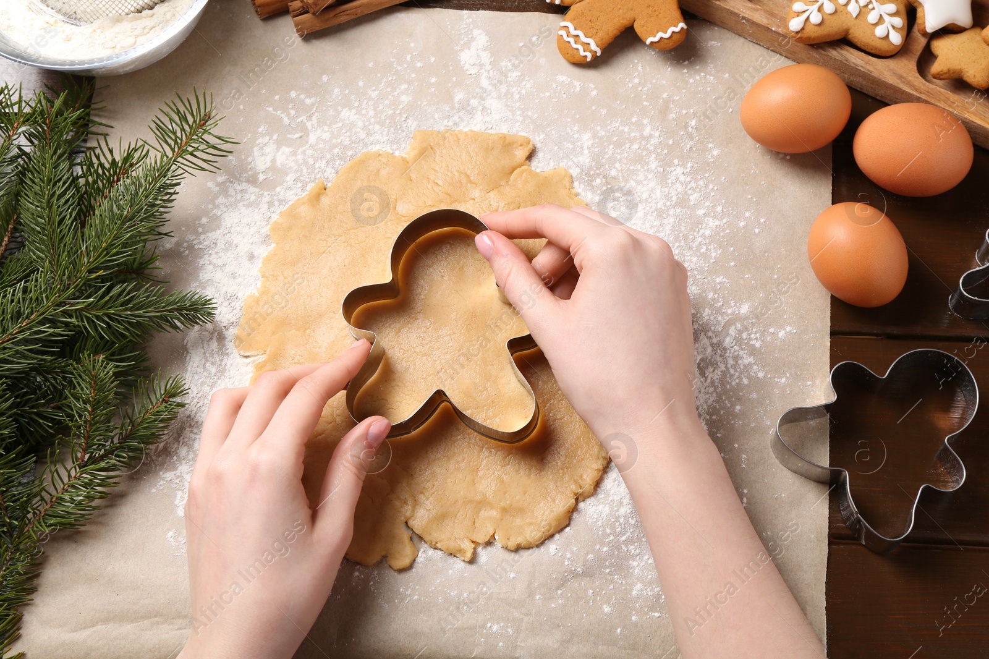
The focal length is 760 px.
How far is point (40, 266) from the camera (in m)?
0.340
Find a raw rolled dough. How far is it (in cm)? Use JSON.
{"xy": [444, 448], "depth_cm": 36.5}
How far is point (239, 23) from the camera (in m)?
0.421
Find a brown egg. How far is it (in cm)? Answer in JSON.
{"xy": [914, 149], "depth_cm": 36.6}
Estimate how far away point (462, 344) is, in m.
0.368
